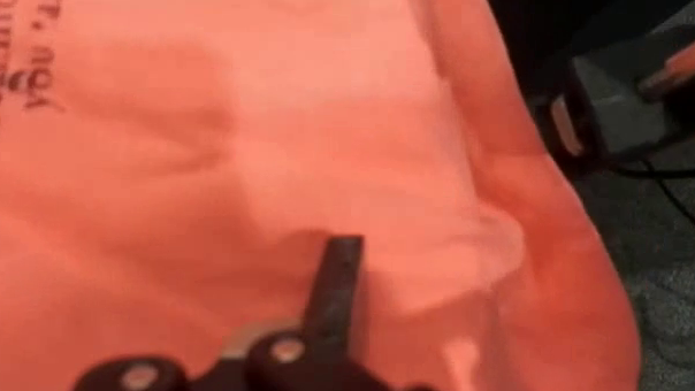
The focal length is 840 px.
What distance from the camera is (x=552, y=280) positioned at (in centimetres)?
18.1

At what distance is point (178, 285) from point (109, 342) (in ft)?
0.052

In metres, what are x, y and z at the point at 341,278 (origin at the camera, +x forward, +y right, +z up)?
(0.138, -0.001, -0.013)

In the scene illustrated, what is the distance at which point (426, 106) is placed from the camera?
181 mm

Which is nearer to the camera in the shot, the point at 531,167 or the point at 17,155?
the point at 17,155

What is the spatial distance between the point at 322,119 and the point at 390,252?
0.031 metres

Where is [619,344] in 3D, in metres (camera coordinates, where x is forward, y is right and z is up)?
(0.178, 0.058, -0.032)

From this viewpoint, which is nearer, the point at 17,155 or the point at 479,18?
the point at 17,155

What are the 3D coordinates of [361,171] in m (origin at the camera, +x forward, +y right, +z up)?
(0.175, 0.003, 0.005)

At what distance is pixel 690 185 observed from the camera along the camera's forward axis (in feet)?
3.018

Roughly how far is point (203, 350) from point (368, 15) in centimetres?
7.8

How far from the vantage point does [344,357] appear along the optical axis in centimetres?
11.8

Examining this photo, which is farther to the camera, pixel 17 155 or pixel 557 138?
pixel 557 138

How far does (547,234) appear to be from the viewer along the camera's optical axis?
0.603 ft

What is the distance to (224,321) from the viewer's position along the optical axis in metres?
0.166

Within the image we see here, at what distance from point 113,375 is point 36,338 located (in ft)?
0.189

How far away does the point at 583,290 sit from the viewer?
0.592 feet

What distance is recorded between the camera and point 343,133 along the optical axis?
17.6 centimetres

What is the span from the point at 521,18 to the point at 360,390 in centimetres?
39.5

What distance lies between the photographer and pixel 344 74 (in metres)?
0.179

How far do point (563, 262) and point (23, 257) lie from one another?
0.108 m
